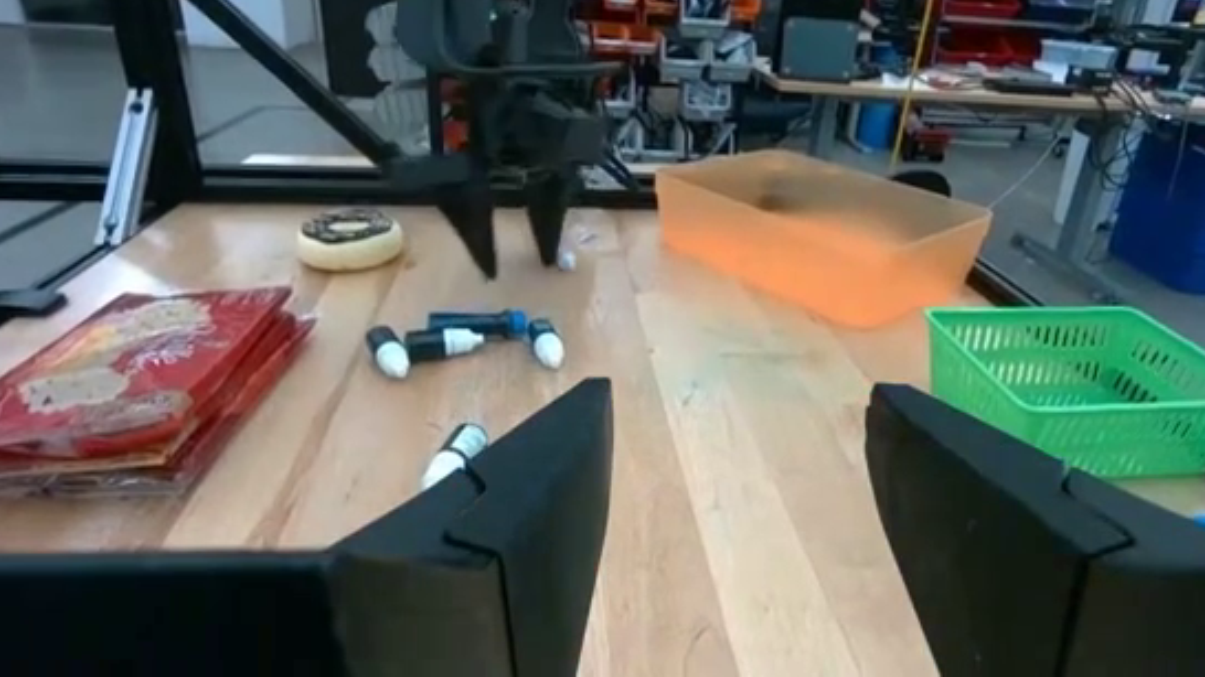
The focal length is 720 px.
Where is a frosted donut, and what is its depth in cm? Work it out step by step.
Location: (352, 237)
Endpoints: (299, 240), (402, 240)
Size in the image = 402 - 299 = 103 px
Physical size ≈ 7.9 cm
Distance from the camera = focal length × physical size / size in the image = 720 × 7.9 / 103 = 55.2 cm
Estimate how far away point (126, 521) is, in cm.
31.4
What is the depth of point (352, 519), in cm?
32.6
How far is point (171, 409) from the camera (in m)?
0.33
